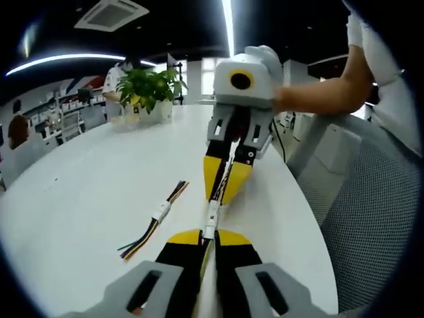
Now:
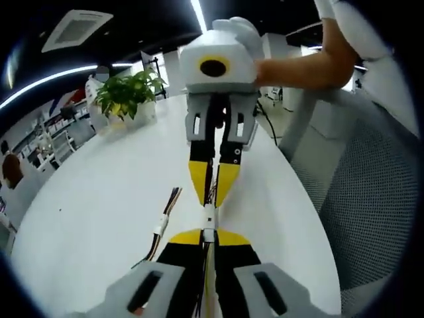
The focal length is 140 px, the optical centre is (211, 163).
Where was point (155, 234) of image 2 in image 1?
[153, 219]
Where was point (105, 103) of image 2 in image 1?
[125, 93]
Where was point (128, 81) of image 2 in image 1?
[152, 76]
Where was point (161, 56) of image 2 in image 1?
[185, 63]
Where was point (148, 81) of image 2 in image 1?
[171, 81]
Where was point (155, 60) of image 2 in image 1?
[179, 65]
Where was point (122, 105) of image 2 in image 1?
[142, 98]
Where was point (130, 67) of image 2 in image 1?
[153, 67]
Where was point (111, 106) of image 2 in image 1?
[131, 96]
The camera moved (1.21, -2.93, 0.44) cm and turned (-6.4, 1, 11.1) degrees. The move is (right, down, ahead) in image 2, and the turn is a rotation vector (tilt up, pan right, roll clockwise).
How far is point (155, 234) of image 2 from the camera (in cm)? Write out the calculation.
Match in image 1: (153, 219)
Lens distortion: too large to triangulate
Estimated depth ≈ 16.0 cm
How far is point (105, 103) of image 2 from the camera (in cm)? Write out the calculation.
Match in image 1: (125, 93)
Lens distortion: too large to triangulate
Estimated depth ≈ 51.2 cm
